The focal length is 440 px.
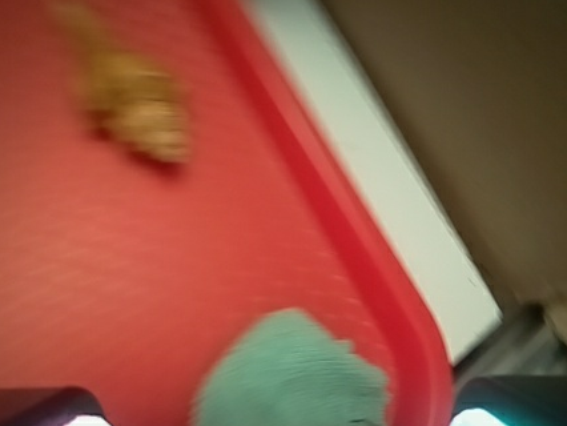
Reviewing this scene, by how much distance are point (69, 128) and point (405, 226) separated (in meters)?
0.148

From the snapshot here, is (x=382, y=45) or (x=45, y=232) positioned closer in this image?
(x=45, y=232)

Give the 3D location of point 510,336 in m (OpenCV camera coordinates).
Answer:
(0.107, 0.057, 0.201)

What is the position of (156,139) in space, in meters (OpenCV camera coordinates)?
(-0.047, -0.028, 0.164)

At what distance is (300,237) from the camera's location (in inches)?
7.28

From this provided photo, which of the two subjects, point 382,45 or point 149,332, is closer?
point 149,332

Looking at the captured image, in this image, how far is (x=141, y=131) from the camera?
164 mm

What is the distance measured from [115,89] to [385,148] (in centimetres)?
12.2

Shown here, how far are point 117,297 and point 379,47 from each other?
0.156 meters

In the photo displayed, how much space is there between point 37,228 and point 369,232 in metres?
0.125

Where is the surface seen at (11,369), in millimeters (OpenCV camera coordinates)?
(-91, 52, 136)

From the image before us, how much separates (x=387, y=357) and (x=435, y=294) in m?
0.040

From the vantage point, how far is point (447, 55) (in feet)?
0.604

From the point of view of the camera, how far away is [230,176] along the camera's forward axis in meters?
0.182

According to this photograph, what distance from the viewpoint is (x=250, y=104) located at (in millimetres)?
191

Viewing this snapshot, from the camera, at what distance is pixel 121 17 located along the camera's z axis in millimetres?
184

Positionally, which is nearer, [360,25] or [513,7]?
[513,7]

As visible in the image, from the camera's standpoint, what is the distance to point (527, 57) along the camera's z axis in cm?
16.1

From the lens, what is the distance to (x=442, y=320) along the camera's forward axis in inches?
7.74

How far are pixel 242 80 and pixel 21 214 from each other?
10.2 centimetres

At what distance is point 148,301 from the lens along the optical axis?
0.158 metres
